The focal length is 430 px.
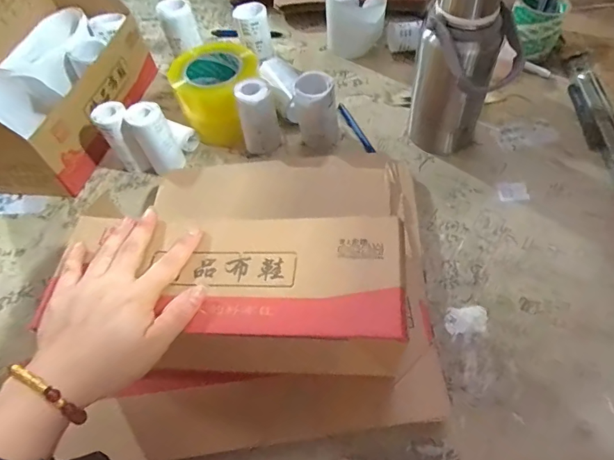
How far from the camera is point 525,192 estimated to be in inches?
21.97

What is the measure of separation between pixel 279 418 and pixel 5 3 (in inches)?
28.28

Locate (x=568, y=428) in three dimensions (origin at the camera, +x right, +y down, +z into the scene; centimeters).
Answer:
(26.1, 19.8, 40.7)

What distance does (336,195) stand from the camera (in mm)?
548

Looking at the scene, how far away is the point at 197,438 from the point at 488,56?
517mm

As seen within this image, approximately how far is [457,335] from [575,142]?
0.371 metres

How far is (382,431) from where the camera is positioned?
1.364 ft

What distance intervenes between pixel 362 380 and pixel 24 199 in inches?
20.26

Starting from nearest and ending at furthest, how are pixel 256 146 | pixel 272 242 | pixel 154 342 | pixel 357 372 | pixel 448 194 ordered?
1. pixel 154 342
2. pixel 272 242
3. pixel 357 372
4. pixel 448 194
5. pixel 256 146

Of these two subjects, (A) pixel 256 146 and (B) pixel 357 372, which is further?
(A) pixel 256 146

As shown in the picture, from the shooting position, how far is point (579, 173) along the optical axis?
0.574m

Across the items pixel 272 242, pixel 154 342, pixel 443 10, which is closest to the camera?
pixel 154 342

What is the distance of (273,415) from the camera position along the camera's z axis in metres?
0.420

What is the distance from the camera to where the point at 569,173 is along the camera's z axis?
0.576 m

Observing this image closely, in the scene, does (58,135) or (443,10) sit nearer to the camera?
(443,10)

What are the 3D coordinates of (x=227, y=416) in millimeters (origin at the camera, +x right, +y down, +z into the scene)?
(-75, 179, 419)

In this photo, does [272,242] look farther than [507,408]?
No

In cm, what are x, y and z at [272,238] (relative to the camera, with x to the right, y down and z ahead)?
(-2.8, 0.7, 37.3)

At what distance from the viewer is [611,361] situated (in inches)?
17.17

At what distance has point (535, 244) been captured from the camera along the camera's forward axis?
515mm

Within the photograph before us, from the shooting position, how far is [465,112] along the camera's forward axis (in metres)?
0.569

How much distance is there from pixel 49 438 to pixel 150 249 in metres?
0.149

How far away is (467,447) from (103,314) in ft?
1.170
